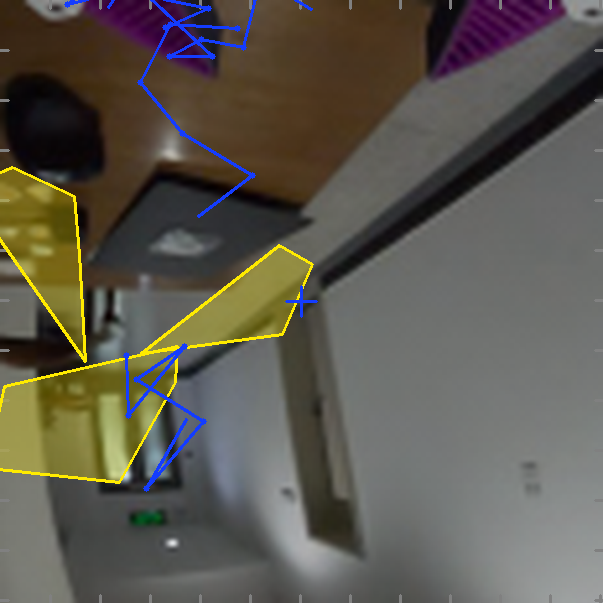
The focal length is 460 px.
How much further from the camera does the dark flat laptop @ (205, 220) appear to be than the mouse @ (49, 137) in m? 0.25
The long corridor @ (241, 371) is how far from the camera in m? 4.95
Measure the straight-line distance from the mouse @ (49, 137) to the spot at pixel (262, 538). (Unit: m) 4.97
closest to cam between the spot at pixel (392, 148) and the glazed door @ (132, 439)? spot at pixel (392, 148)
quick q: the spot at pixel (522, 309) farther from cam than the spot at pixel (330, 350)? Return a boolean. False
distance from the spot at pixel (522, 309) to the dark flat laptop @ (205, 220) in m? 1.60
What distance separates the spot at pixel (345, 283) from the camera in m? 3.06
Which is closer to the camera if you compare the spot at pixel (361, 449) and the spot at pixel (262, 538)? spot at pixel (361, 449)
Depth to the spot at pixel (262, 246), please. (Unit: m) 0.67
